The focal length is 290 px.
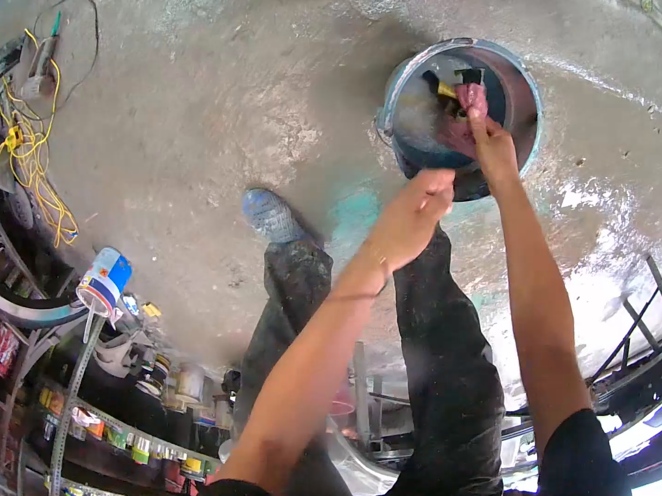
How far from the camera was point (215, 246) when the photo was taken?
2.812ft

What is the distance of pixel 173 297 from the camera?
111.1cm

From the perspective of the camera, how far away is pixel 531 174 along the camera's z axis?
641 mm

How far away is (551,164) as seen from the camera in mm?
611

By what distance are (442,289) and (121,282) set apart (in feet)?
3.633

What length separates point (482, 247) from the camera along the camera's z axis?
32.53 inches

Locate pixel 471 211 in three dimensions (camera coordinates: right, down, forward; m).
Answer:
(0.405, -0.106, 0.757)

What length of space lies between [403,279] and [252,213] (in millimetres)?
408

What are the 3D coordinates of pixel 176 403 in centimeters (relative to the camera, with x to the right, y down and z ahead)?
(-103.4, 100.6, 147.7)

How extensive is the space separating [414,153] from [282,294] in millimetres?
395

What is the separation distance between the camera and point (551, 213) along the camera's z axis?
2.430 ft

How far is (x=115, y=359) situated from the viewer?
1067 mm

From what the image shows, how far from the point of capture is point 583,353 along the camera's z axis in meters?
1.677

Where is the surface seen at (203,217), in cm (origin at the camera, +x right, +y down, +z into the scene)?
(-37.3, -8.8, 77.8)

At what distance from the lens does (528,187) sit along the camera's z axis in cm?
67.4
